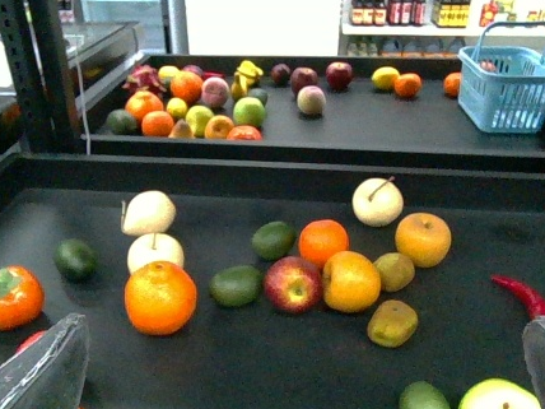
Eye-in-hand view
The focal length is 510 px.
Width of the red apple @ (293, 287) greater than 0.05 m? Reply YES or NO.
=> YES
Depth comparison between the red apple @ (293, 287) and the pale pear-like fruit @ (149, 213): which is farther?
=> the pale pear-like fruit
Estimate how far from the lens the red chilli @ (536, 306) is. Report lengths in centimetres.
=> 69.9 cm
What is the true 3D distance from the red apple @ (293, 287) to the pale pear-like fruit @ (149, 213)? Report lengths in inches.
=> 11.9 in
